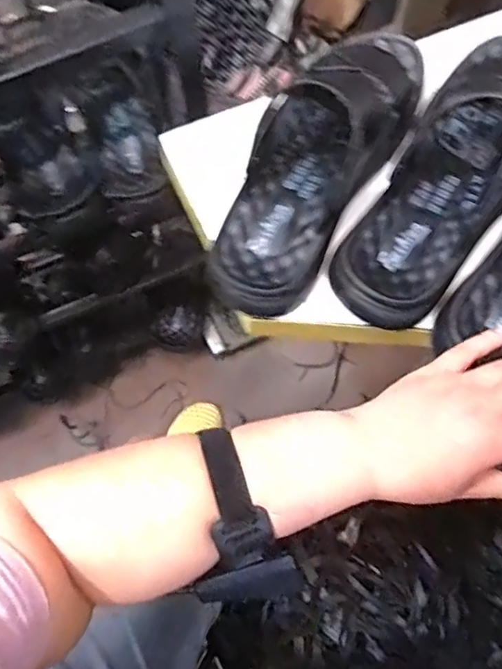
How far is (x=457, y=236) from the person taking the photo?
1.439 feet

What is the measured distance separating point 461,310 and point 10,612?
0.348 meters

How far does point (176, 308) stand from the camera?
1058mm

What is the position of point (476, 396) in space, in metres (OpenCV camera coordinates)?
(0.141, 0.039, 0.346)

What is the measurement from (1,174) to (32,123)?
0.073 m

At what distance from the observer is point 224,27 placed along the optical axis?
116.9 centimetres

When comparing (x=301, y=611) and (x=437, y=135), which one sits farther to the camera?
(x=301, y=611)

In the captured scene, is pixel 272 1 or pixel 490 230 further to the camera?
pixel 272 1

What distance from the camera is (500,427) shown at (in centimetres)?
33.5

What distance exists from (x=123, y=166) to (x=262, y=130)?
0.936 feet

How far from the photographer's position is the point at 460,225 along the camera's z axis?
444mm

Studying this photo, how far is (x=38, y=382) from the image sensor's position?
1.032 meters

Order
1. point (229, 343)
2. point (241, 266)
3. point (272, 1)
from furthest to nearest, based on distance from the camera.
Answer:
point (272, 1) → point (229, 343) → point (241, 266)

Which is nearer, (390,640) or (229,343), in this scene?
(390,640)

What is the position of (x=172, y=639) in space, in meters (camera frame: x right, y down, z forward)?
(-0.088, 0.343, 0.606)

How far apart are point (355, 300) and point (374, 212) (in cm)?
7.5

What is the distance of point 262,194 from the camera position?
45.1 centimetres

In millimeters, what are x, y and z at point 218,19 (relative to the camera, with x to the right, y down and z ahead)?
(-67, -641, 1142)

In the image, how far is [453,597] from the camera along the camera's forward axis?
83.2cm

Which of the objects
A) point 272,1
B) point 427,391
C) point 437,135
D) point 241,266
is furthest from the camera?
point 272,1

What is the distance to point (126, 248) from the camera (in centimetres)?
86.4

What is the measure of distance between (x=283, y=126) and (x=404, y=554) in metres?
0.642

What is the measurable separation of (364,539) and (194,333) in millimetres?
483
